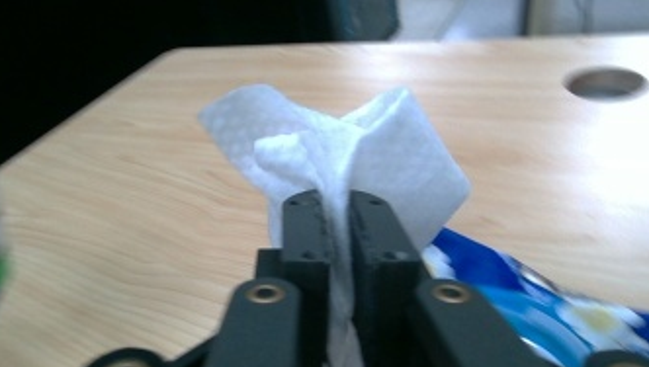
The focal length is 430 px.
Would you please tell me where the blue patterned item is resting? On the wooden table
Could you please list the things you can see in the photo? I can see a white tissue held in a black gripper, a blue packet with a floral pattern, and a wooden table with a round hole in it.
Please report the distance between the lens and the blue plastic packet @ column 548, row 297. 18.2 centimetres.
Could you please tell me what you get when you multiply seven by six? Seven multiplied by six is forty-two.
From where this photo was taken, how far away is the crumpled white tissue @ column 393, row 151? 12.1 centimetres.
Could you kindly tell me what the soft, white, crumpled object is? A tissue or paper towel
